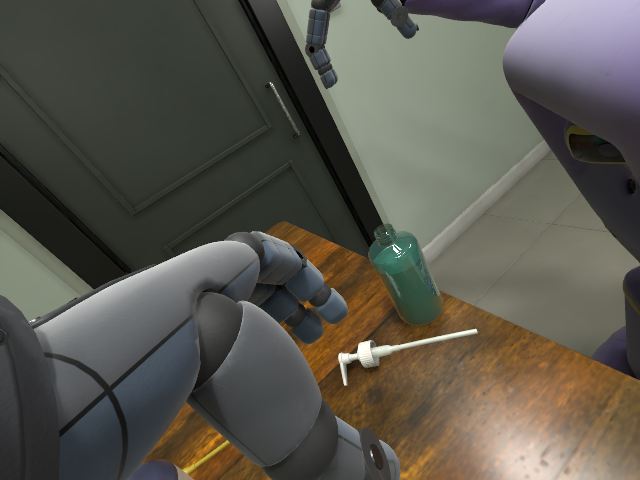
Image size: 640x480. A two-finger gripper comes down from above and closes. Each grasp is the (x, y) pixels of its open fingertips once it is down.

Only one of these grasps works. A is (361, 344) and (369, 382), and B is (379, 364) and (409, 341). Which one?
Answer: A

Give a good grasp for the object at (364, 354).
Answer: [[377, 376], [381, 343]]

